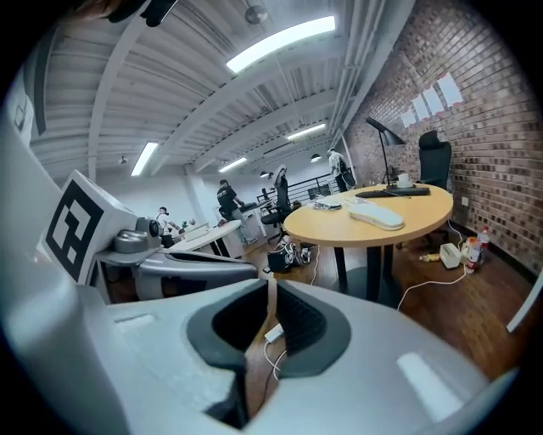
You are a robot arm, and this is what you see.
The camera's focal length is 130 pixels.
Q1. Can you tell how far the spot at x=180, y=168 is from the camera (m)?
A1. Depth: 3.884 m.

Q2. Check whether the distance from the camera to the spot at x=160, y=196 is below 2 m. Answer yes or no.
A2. No

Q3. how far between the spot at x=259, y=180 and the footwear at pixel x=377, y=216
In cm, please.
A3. It comes to 543.2 cm.

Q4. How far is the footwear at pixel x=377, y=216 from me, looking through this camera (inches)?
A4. The footwear at pixel x=377, y=216 sits about 14.3 in away.

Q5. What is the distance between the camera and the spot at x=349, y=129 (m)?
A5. Its depth is about 3.396 m.

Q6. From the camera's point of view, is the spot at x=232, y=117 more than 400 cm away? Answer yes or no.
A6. No

